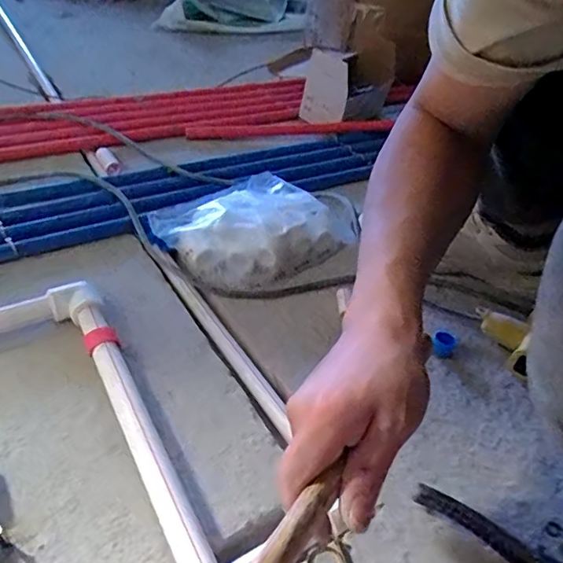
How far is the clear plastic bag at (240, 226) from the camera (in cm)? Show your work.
Edge pixels: (177, 263), (350, 201)
True size ≈ 25.1 cm
Size in the image = √((350 - 177)² + (263 - 201)²) = 184 px
Focal length ≈ 510 px
Depth = focal length · true size / size in the image = 510 · 25.1 / 184 = 69.6 cm
